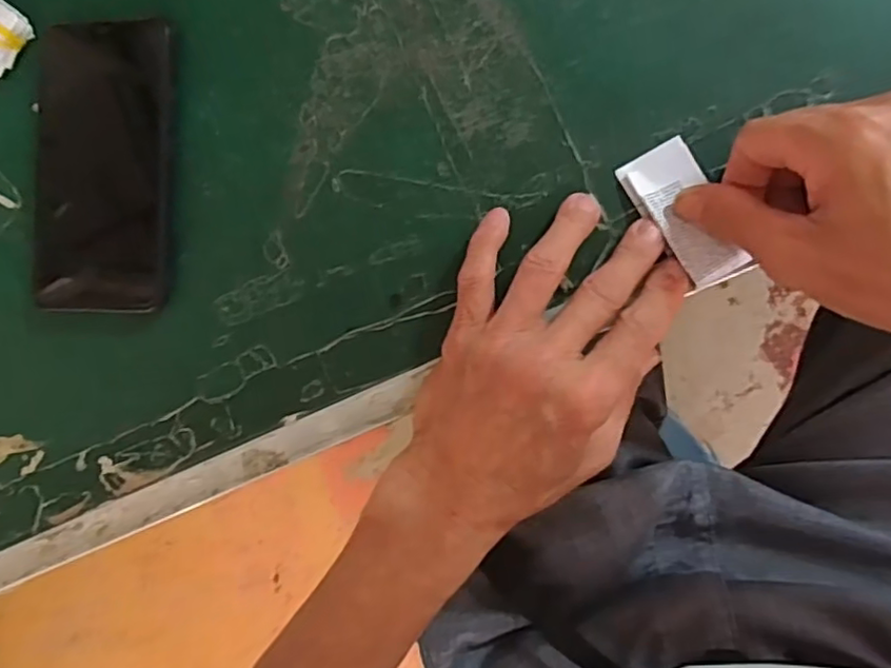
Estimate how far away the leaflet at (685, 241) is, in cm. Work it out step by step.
Edges: (647, 151), (724, 281)
True size across the view: about 7.3 cm
Size in pixels = sqrt((724 - 647)^2 + (281 - 151)^2) = 151 px
Focal length: about 640 px
Depth = focal length * true size / size in pixels = 640 * 7.3 / 151 = 30.9 cm
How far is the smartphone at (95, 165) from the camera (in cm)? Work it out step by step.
Edges: (106, 21), (101, 312)
True size across the view: about 16.0 cm
Size in pixels = sqrt((106 - 101)^2 + (312 - 21)^2) = 291 px
Depth = focal length * true size / size in pixels = 640 * 16.0 / 291 = 35.2 cm
